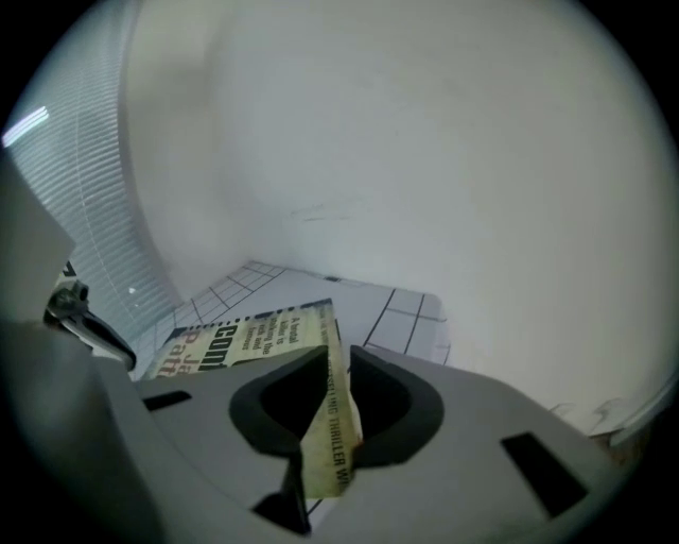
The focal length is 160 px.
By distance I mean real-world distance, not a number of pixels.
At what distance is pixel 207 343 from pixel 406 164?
12.97 inches

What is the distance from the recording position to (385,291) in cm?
27.3

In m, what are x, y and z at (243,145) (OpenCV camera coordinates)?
(-0.245, -0.316, 0.308)

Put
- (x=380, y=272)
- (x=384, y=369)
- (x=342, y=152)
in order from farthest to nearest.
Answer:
(x=380, y=272), (x=342, y=152), (x=384, y=369)

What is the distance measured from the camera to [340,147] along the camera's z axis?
8.22 inches

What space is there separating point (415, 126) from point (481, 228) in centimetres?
15.0

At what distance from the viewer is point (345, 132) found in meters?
0.192

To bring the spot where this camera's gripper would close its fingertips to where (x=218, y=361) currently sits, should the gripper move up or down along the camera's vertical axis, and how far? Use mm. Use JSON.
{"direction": "down", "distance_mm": 42}

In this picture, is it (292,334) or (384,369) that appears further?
(292,334)

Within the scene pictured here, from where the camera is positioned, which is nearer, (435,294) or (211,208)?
(435,294)

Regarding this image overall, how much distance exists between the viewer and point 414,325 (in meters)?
0.200

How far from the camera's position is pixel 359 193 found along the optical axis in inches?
9.16

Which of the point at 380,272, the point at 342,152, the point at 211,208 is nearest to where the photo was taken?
the point at 342,152

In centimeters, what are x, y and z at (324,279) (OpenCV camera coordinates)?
(-3.6, 2.2, 34.9)

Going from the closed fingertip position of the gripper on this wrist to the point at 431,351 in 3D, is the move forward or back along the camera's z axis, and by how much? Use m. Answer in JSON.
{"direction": "forward", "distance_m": 0.056}

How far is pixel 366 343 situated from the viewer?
192 mm

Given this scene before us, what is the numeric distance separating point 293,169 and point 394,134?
0.195 metres

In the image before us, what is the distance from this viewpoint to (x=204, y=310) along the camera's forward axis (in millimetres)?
323

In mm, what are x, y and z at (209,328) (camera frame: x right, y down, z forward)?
(-170, 77, 167)

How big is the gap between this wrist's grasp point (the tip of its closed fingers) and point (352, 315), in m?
0.139

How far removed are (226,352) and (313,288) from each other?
0.679ft

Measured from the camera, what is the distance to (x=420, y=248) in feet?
0.720

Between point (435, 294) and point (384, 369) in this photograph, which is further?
point (435, 294)

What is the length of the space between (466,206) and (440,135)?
0.299 ft

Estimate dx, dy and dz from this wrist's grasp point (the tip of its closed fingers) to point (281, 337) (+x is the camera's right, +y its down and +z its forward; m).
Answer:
(-0.051, 0.014, 0.041)

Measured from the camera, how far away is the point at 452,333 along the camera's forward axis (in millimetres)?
240

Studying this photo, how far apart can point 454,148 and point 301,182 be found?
25.2cm
